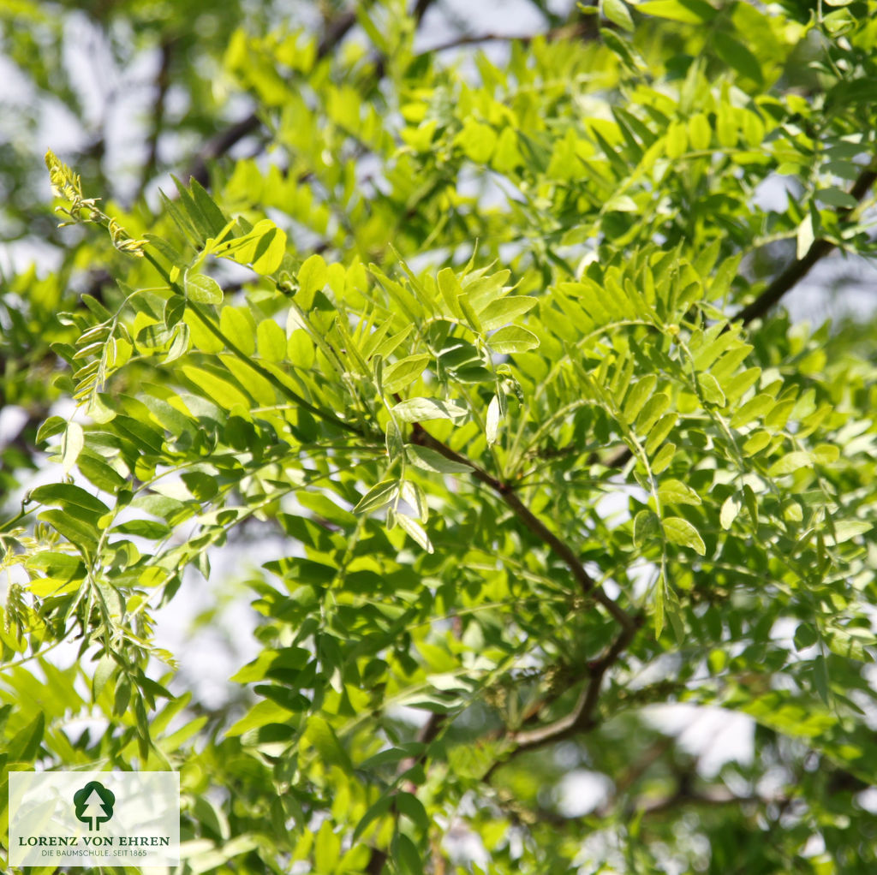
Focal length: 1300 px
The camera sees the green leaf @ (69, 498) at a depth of 20 inches.
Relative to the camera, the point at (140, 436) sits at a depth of 21 inches.
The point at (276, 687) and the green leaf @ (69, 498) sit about 5 inches from each other.
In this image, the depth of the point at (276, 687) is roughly 22 inches.
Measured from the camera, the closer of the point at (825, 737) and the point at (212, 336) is the point at (212, 336).
